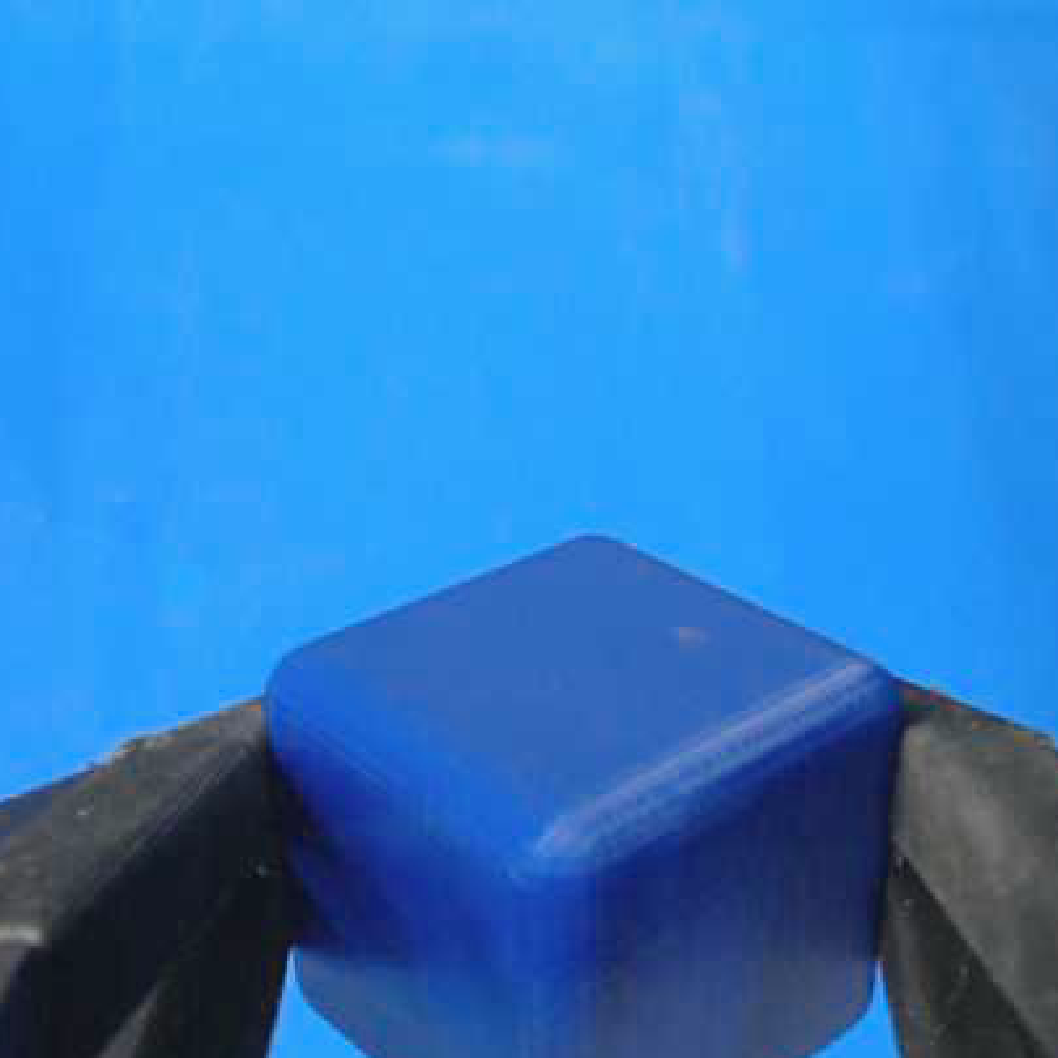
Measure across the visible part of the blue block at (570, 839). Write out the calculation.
True size ≈ 5.6 cm
Endpoints: (327, 1014), (838, 647)
Size in the image = √((838 - 327)² + (1014 - 647)²) = 629 px
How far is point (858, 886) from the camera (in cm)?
13.5
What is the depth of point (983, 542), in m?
0.439
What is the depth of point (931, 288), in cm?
46.2
